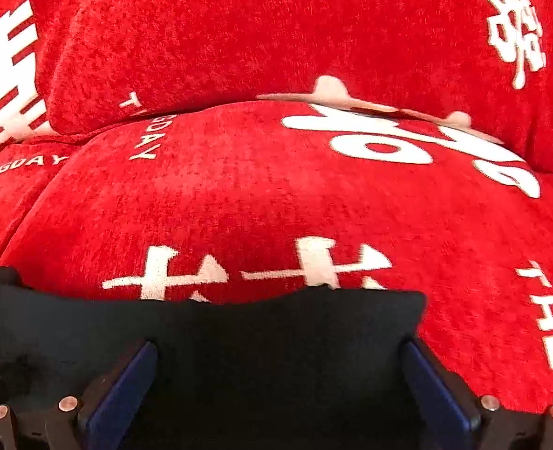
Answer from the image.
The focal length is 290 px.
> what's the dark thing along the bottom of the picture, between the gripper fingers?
it's a piece of plain black fabric.
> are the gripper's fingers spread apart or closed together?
spread apart
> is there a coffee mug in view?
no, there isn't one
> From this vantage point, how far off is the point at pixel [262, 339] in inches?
4.9
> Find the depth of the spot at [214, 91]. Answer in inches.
12.9
